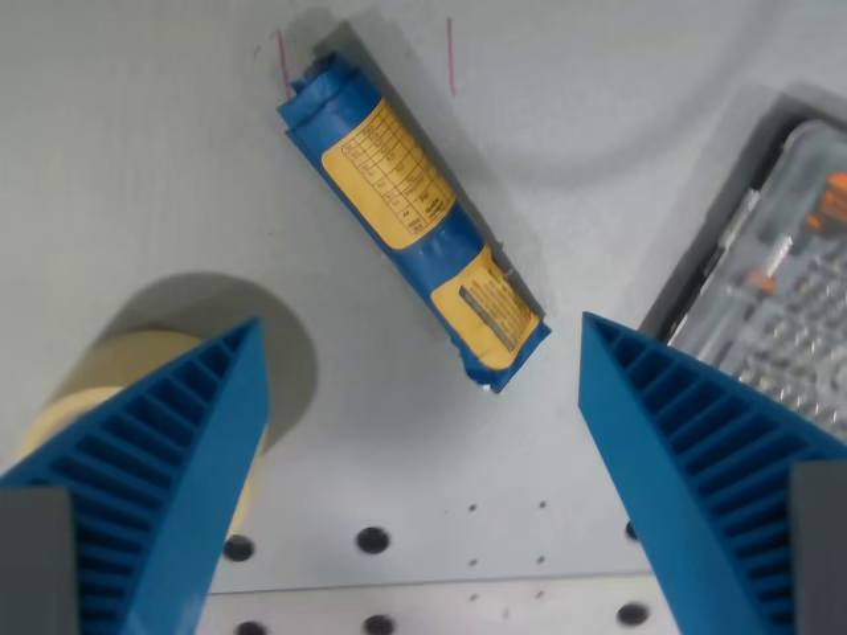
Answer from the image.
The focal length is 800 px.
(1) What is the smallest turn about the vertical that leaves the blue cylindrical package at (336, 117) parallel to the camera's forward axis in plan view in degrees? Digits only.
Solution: 32
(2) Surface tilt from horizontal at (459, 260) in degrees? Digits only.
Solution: 10
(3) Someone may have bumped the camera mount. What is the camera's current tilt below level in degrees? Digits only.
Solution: 65
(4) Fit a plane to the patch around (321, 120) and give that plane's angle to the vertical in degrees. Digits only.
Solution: 69
